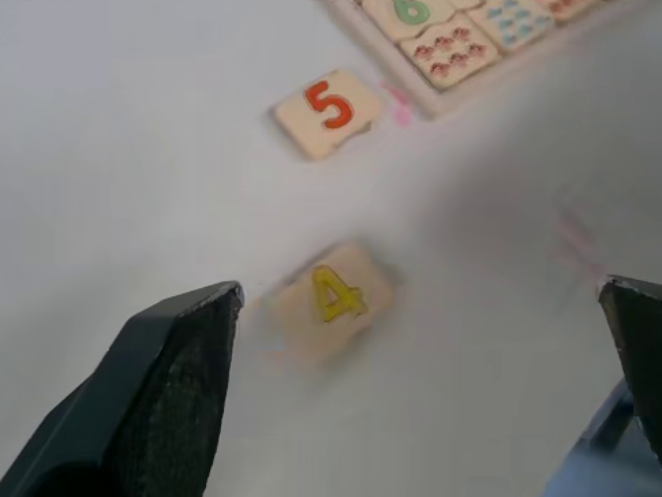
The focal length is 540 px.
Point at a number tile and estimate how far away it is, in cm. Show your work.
Pixel: (336, 299)
Edge pixels: (287, 340), (377, 267)
Size in pixels = sqrt((377 - 287)^2 + (340 - 267)^2) = 116 px
True size ≈ 3.9 cm
Depth = focal length * true size / size in pixels = 540 * 3.9 / 116 = 18.2 cm
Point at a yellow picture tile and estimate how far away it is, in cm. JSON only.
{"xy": [336, 108], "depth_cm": 20.5}
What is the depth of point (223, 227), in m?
0.182
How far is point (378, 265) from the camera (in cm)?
18.6
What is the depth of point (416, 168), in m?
0.205
